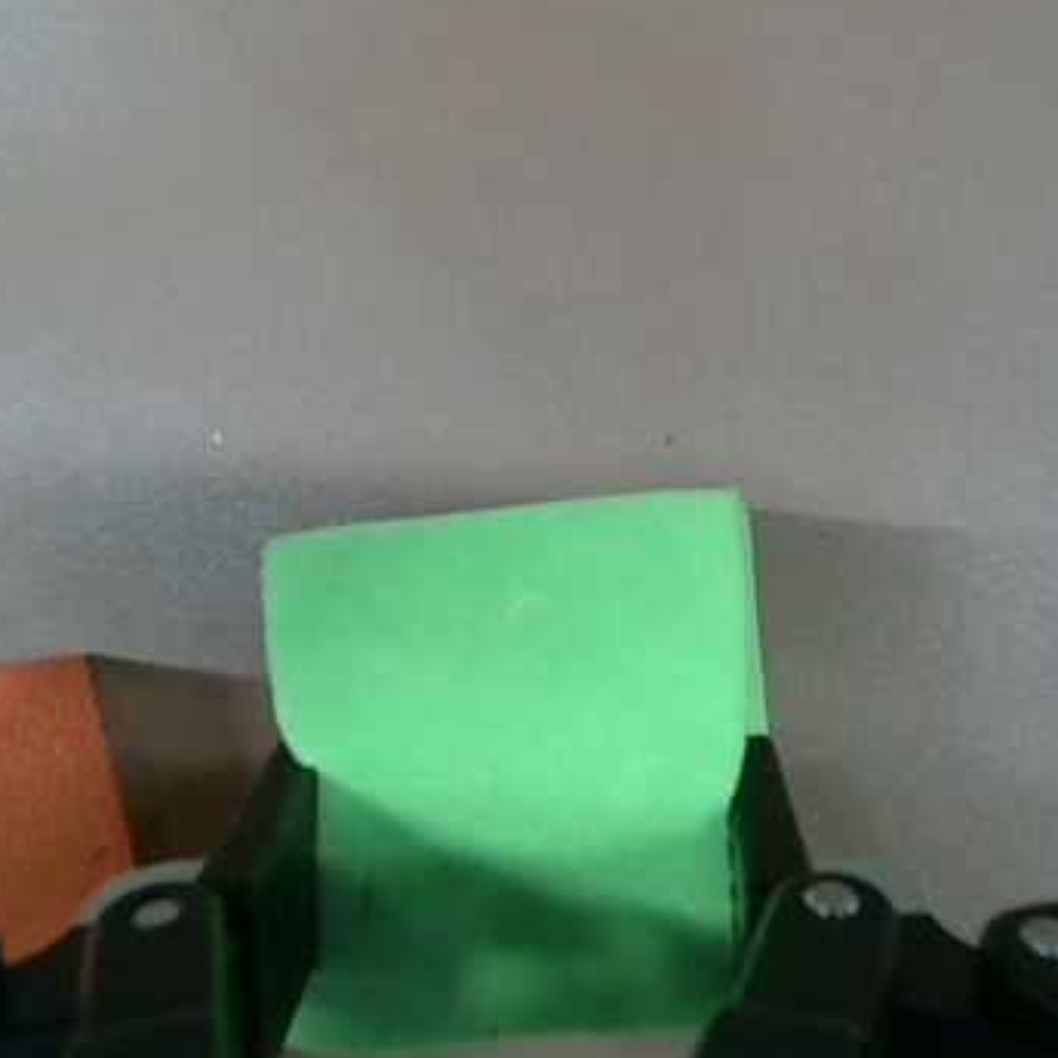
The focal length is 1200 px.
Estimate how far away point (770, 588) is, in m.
0.194
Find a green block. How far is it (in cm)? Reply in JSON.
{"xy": [518, 690], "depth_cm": 14.2}
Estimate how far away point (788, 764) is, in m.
0.189
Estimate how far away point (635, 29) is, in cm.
21.4
